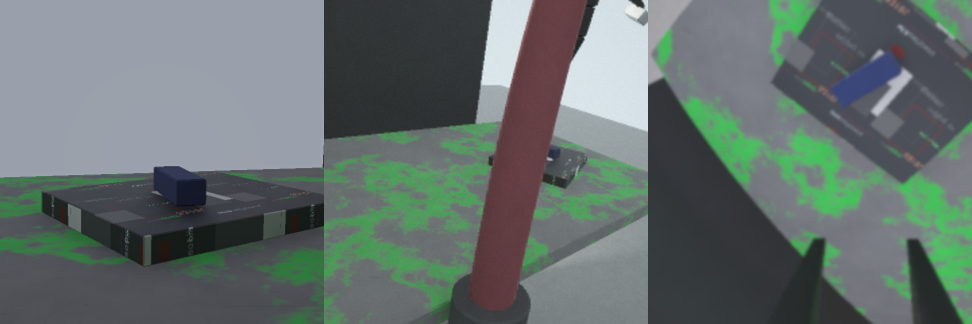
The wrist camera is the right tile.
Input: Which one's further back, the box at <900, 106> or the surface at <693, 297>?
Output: The surface at <693, 297>
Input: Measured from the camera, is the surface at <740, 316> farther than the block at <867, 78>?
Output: Yep
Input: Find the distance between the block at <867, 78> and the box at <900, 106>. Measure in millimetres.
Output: Approx. 55 mm
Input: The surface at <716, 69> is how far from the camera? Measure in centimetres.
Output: Approx. 42.6 cm
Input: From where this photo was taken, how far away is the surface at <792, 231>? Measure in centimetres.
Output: Approx. 55.5 cm
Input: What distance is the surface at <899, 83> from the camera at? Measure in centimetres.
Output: Approx. 31.5 cm
